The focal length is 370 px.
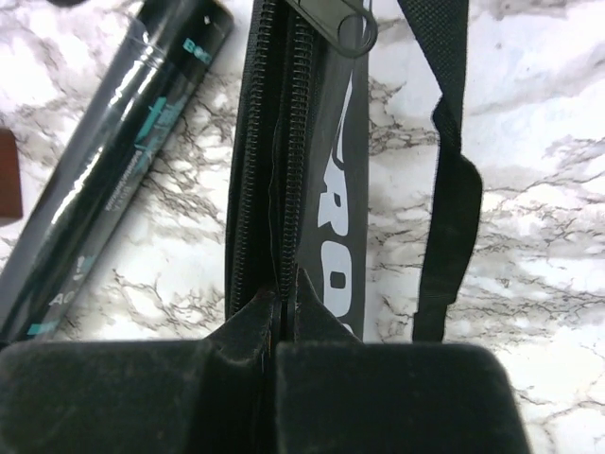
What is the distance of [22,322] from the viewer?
0.353 meters

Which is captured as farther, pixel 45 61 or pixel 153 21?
pixel 45 61

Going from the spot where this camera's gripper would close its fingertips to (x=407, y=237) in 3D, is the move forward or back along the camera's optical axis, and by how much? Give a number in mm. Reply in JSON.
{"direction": "forward", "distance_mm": 152}

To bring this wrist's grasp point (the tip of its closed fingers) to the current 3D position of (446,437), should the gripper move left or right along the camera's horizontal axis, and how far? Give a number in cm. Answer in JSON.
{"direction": "right", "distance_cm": 1.7}

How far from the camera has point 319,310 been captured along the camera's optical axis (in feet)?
0.324

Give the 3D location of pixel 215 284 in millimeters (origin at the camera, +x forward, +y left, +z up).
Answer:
(351, 85, -52)

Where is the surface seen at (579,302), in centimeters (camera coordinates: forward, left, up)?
(26.7, -20.0, -5.3)

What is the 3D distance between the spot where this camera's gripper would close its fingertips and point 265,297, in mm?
40

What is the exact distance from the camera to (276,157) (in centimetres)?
12.0

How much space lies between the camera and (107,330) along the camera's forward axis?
0.389 metres

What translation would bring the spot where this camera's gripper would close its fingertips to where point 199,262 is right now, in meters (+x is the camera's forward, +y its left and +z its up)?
(0.206, 0.094, -0.012)

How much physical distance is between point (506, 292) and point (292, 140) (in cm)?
23.9

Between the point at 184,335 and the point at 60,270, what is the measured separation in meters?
0.131

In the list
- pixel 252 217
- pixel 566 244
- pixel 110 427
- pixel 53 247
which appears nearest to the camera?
pixel 110 427

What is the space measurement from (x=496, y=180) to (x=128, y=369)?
30.1 cm

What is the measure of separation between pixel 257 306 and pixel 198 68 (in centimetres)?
28.3

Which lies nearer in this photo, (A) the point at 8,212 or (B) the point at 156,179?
(B) the point at 156,179

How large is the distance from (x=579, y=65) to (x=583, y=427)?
263mm

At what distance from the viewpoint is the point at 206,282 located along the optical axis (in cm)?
35.4

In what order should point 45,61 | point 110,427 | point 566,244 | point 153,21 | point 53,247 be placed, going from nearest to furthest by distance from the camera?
point 110,427
point 566,244
point 153,21
point 53,247
point 45,61

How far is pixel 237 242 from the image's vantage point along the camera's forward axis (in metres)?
0.126

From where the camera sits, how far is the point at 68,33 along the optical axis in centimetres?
39.5

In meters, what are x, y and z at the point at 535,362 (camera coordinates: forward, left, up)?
(0.276, -0.174, -0.101)

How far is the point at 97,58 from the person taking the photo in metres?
0.385

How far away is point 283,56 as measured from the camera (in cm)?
11.5

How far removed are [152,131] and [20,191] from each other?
0.717ft

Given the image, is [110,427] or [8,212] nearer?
[110,427]
